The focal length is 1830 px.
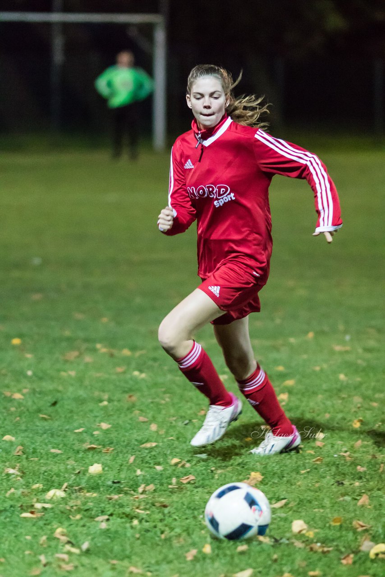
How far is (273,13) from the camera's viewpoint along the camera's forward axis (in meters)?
66.9

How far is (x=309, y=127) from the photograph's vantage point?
231 feet

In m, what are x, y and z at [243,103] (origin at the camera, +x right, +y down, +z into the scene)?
(0.26, -0.94, 9.34)

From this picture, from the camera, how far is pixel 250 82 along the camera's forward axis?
2677 inches

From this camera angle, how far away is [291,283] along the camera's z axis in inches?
780

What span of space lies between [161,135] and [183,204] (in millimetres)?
44412

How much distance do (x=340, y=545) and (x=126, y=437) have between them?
2.97m

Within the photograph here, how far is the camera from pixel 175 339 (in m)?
8.80

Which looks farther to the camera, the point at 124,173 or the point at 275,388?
the point at 124,173

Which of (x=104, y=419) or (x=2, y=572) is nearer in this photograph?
(x=2, y=572)

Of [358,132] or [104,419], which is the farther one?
[358,132]

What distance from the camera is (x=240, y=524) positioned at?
23.8 ft

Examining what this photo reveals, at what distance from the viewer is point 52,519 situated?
782 centimetres

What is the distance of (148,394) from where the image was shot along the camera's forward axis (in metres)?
11.9

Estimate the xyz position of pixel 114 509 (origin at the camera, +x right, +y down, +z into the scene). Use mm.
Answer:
(-344, 973, 8031)

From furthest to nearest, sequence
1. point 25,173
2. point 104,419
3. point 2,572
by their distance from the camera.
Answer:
point 25,173 → point 104,419 → point 2,572

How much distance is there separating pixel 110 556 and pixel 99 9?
2416 inches

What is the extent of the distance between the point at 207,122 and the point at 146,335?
21.3ft

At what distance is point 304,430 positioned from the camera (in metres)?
10.4

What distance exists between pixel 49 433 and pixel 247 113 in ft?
7.35

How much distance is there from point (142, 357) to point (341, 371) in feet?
5.47

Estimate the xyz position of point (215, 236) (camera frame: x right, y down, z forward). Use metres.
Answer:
(0.11, -0.26, 9.15)

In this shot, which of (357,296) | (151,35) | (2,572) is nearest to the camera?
(2,572)
